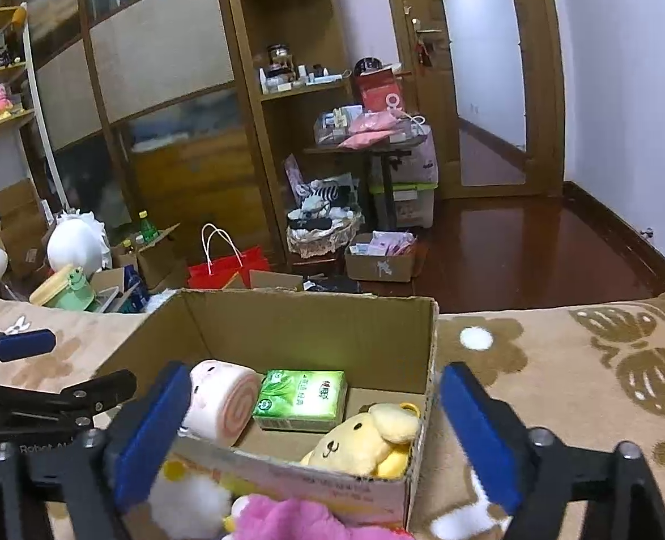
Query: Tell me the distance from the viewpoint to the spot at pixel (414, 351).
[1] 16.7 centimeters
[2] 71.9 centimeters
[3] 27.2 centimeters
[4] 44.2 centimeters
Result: [3] 27.2 centimeters
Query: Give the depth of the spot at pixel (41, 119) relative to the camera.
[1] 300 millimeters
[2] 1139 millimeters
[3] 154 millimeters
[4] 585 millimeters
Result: [2] 1139 millimeters
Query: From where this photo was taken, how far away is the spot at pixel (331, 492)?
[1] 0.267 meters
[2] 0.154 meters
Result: [2] 0.154 meters
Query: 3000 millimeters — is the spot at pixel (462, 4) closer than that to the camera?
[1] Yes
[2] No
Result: [1] Yes
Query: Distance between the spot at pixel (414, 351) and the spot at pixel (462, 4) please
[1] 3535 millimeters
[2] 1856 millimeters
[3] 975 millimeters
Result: [2] 1856 millimeters
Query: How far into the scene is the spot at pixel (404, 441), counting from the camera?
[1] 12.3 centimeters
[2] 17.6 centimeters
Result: [2] 17.6 centimeters
